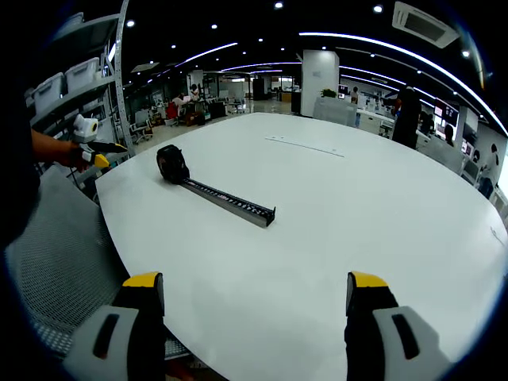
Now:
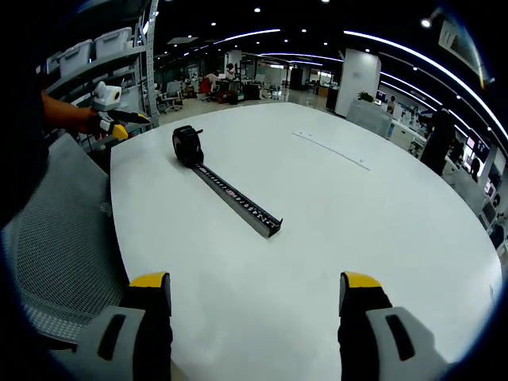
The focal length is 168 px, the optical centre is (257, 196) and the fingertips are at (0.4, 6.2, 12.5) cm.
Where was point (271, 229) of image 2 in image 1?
[267, 219]
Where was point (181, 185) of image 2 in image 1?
[172, 200]
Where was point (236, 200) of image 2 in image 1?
[229, 202]
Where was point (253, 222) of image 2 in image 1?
[249, 217]
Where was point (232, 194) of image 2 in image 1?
[224, 198]
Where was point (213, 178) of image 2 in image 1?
[202, 189]
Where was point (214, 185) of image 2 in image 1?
[205, 194]
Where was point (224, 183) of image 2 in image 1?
[214, 190]
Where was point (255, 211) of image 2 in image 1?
[248, 207]
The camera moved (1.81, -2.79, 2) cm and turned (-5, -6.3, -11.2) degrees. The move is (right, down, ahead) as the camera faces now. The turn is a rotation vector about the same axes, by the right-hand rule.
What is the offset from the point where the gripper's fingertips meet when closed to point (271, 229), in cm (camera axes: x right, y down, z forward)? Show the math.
Same point in image 1: (267, 219)
Lens distortion: small
With the camera's turn undone = (267, 219) rotated by (5, 6.3, 11.2) degrees = (282, 208)
Disparity in y = 208 - 229 = -21 px
Pixels from centre = 208 - 196 = 12 px
Depth = (focal length * move down - pixels from centre * move ahead) / disparity = (168 * (-2.79) - 12 * 2) / (-21) = (-468.72 - 24) / (-21) = -492.72 / (-21) = 23.5 cm
Right of the camera: about 2.0 cm
Down from the camera: about 4.8 cm
Offset = (right, down, depth) - fingertips = (2.0, 4.8, 23.5) - (0.4, 6.2, 12.5) = (1.6, -1.4, 11.0) cm
If I closed now, would that point be between the fingertips? no
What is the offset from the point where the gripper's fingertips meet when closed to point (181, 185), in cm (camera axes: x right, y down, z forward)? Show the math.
Same point in image 1: (172, 200)
Lens distortion: too large to triangulate
Estimated depth: about 30.9 cm
Right of the camera: about -15.0 cm
Down from the camera: about -2.2 cm
Offset = (right, down, depth) - fingertips = (-15.0, -2.2, 30.9) - (0.4, 6.2, 12.5) = (-15.4, -8.4, 18.4) cm
If I closed now, would that point be between the fingertips? no
